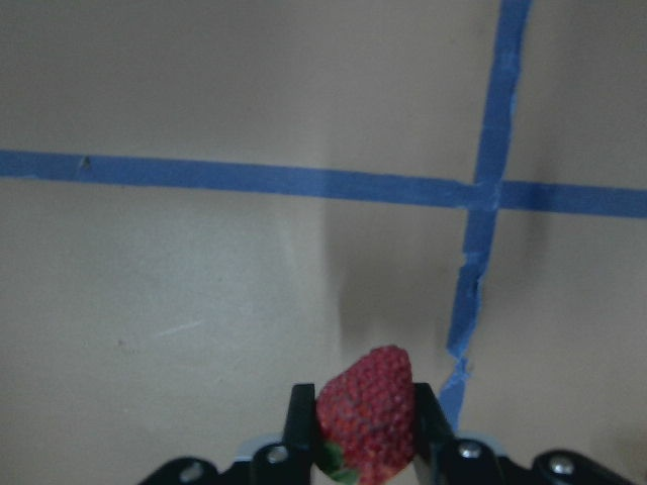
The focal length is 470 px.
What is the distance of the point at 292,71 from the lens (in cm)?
15.0

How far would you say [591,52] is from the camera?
14.3cm

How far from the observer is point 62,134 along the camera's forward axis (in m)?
0.160

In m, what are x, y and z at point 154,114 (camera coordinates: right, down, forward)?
(-0.057, -0.043, 0.156)

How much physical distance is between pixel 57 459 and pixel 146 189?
0.431 ft

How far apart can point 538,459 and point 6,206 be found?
186mm

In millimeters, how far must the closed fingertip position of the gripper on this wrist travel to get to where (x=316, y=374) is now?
28

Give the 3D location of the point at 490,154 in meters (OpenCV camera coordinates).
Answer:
(0.055, -0.030, 0.154)

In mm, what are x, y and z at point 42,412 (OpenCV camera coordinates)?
(-118, 71, 196)

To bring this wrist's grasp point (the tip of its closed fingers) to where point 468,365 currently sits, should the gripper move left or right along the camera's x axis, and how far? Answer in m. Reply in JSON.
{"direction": "right", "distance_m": 0.042}

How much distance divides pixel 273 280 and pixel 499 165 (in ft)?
0.288

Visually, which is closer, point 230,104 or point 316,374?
point 230,104

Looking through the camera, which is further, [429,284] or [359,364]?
[429,284]

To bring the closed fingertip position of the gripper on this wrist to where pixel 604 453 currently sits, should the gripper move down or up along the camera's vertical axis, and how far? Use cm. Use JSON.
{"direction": "down", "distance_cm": 2.6}

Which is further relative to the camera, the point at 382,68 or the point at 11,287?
the point at 11,287

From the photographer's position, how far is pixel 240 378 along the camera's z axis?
0.609ft

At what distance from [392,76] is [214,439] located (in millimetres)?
157

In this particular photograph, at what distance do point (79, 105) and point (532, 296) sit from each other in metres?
0.170

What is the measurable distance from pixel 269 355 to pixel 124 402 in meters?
0.065

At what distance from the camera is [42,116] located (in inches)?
6.24

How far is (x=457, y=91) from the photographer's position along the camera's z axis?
0.149 m

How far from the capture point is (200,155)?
160 millimetres

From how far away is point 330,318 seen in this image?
17.5 cm

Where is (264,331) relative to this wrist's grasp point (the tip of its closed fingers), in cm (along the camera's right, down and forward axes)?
(-3.5, -2.4, 1.8)

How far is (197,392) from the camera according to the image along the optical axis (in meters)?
0.189
